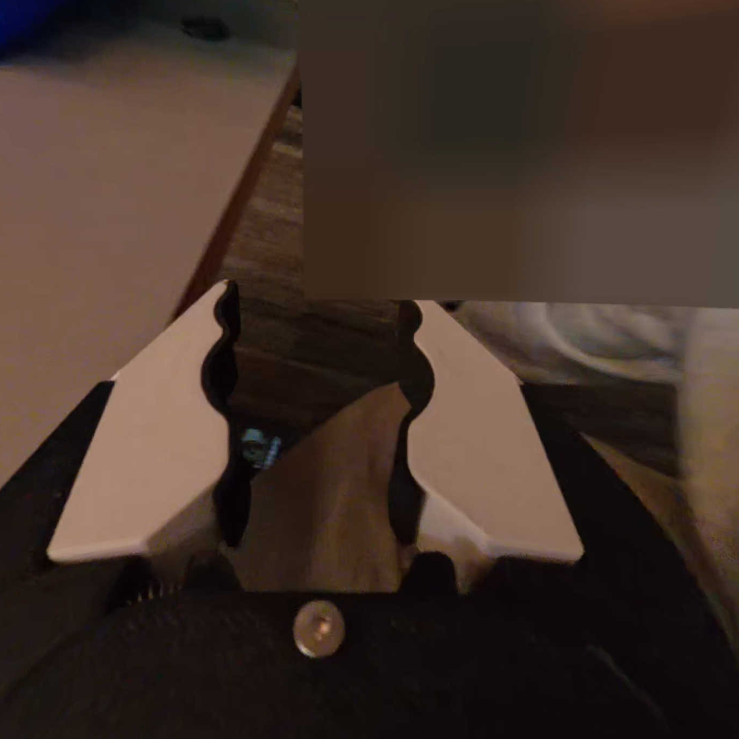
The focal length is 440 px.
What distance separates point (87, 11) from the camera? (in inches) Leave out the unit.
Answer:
9.1
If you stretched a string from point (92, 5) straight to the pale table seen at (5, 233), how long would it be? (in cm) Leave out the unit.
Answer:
20.3
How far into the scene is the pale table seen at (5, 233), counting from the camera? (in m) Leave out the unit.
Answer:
0.144
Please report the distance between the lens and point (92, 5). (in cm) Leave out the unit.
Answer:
23.7
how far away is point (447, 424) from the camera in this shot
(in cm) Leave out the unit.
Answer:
8.6
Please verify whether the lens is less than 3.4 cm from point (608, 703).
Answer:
no
